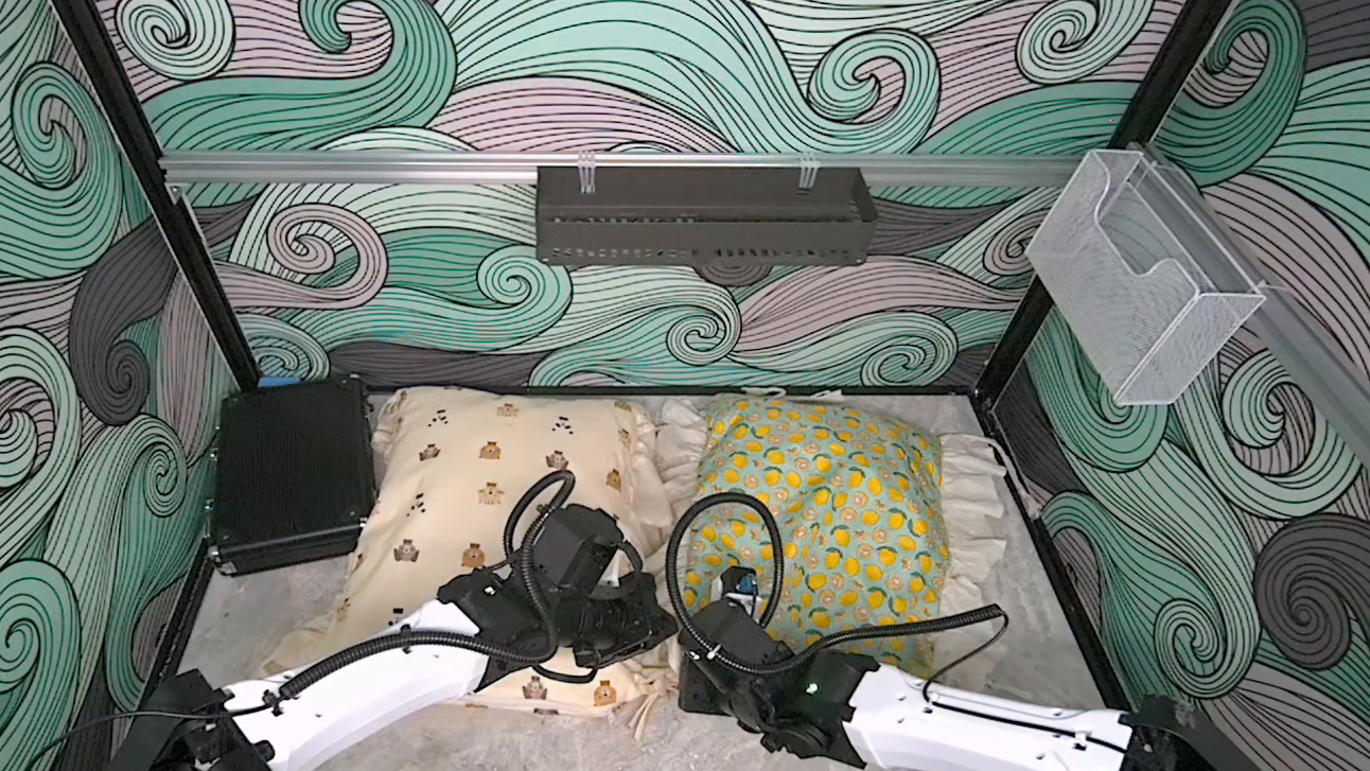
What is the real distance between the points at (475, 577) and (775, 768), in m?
0.458
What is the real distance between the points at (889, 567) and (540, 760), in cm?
47.9
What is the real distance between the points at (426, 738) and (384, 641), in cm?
41.6
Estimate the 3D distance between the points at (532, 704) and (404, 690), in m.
0.384
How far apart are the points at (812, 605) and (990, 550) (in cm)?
26.5
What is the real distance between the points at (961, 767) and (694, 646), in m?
0.217
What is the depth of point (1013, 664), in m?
0.933
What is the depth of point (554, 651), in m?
0.592
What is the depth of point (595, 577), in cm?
65.0
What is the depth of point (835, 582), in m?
0.960
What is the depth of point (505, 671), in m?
0.604
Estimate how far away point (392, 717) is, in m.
0.526
